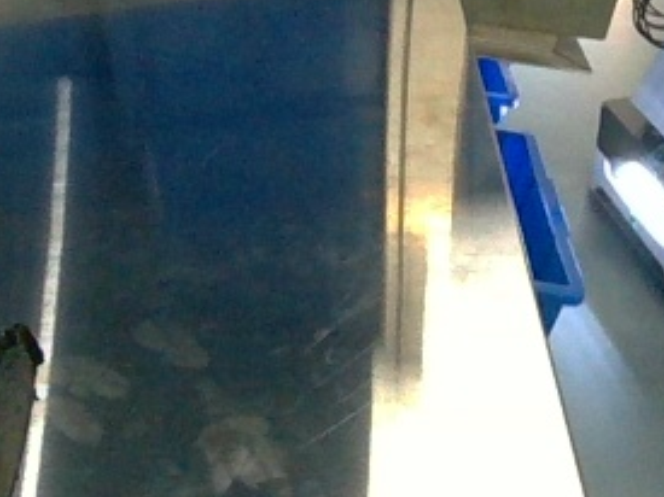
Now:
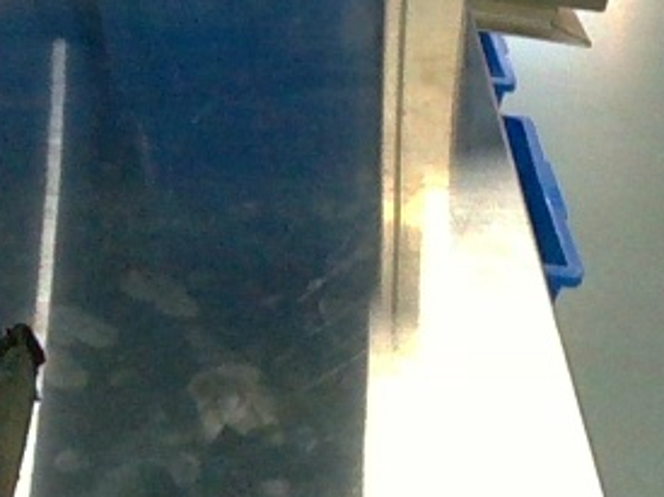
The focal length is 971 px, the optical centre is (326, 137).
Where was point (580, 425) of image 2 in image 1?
[578, 478]
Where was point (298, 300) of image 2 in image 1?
[304, 349]
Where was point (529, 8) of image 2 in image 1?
[531, 35]
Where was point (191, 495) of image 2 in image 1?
out of view
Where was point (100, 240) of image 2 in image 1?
[111, 287]
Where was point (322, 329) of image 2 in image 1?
[328, 379]
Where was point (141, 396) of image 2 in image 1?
[153, 449]
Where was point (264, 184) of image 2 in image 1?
[271, 229]
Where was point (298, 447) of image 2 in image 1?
out of view
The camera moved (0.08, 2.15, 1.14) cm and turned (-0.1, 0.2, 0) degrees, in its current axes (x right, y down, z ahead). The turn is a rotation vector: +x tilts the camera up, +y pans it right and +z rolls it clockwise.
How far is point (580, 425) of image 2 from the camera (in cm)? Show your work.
Match in image 1: (578, 478)
Lens distortion: small
With the camera's turn undone = (578, 478) rotated by (0.1, -0.2, 0) degrees = (574, 476)
Disparity in y = 476 - 425 = 51 px
Pixels from centre = 476 - 137 = 339 px
Depth = (focal length * move down - pixels from centre * move ahead) / disparity = (971 * 2.15 - 339 * 1.14) / 51 = (2087.65 - 386.46) / 51 = 1701.19 / 51 = 33.4 cm
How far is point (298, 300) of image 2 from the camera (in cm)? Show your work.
Match in image 1: (304, 349)
Lens distortion: small
With the camera's turn undone = (304, 349) rotated by (0.1, -0.2, 0) degrees = (301, 347)
Disparity in y = 347 - 300 = 47 px
Pixels from centre = 347 - 137 = 210 px
Depth = (focal length * move down - pixels from centre * move ahead) / disparity = (971 * 2.15 - 210 * 1.14) / 47 = (2087.65 - 239.4) / 47 = 1848.25 / 47 = 39.3 cm
